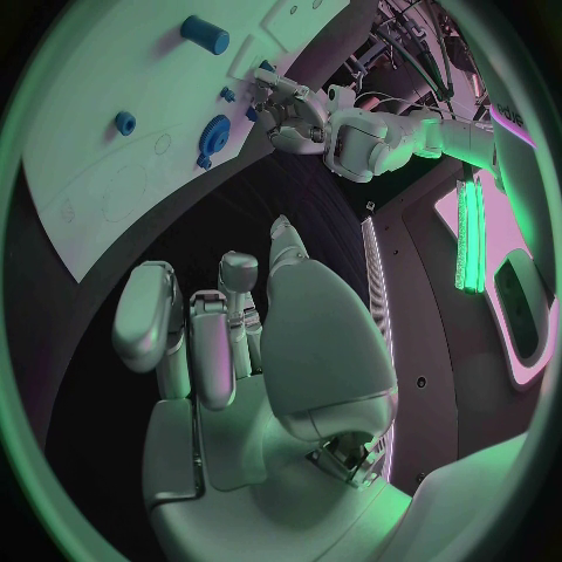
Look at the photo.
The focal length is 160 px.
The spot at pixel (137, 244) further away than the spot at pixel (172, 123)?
Yes
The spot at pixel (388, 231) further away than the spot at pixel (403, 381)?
Yes
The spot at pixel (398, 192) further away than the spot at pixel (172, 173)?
Yes
